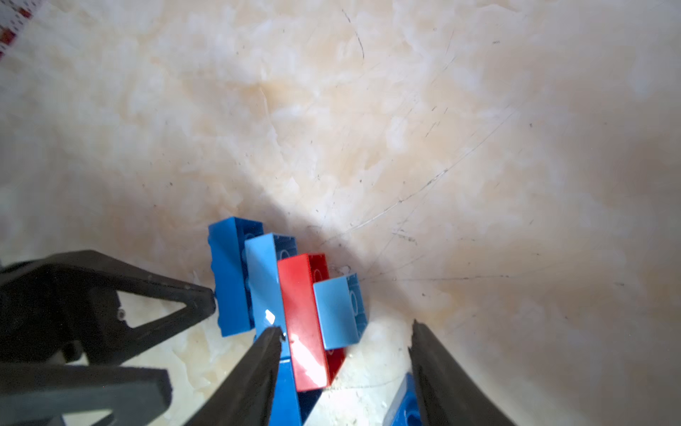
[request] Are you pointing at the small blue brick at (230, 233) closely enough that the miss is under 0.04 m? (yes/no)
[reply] No
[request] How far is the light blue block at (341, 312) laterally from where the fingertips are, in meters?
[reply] left by 0.001
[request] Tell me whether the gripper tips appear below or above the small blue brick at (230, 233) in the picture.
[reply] Below
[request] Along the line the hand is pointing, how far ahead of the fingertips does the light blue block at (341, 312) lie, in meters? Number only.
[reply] 0.027
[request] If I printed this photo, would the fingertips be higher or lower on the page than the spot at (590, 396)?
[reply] Higher
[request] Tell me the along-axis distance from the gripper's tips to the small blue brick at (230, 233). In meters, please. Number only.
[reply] 0.063
